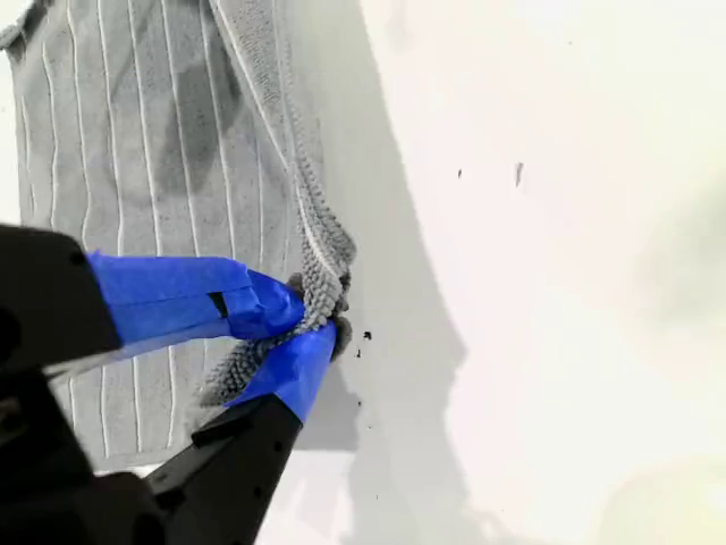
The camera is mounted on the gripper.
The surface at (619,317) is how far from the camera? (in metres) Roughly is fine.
It's 0.17 metres away.
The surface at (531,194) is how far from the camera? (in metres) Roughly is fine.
It's 0.19 metres away.
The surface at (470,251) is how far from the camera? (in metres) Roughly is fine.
It's 0.20 metres away.
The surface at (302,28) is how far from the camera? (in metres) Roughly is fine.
It's 0.23 metres away.
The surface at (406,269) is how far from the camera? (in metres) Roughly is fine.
It's 0.21 metres away.
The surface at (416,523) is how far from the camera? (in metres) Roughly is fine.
It's 0.20 metres away.
